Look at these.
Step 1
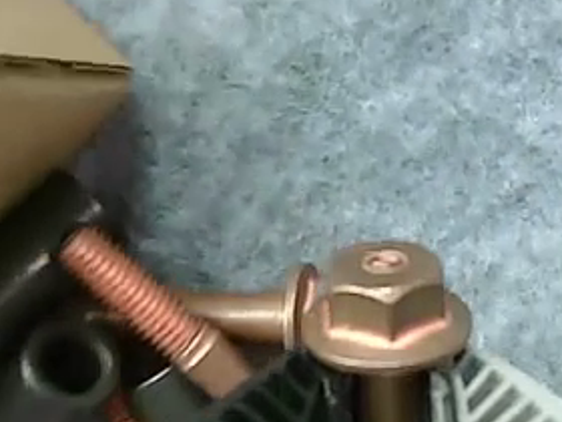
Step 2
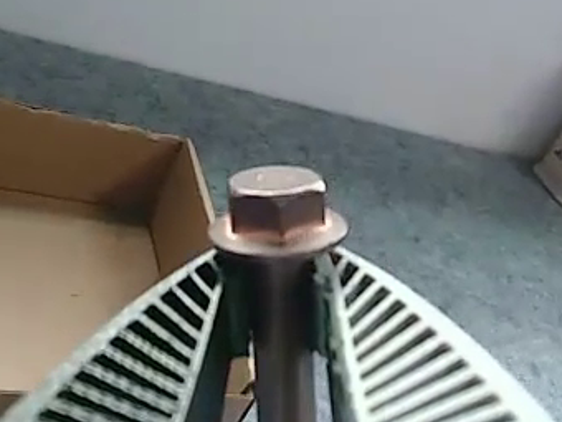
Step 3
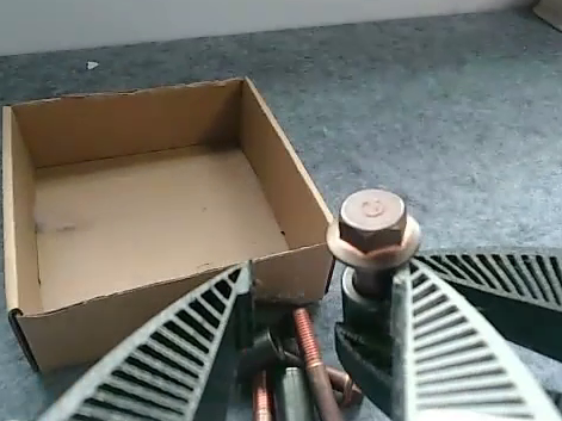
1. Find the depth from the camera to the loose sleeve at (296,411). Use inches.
roughly 9.2 in
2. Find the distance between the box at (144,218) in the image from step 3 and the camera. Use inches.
roughly 12.5 in
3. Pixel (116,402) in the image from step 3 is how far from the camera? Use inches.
roughly 3.4 in
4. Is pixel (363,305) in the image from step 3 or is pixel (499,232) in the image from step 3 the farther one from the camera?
pixel (499,232) in the image from step 3
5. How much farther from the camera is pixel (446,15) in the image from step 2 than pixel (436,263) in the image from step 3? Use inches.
16.2 in
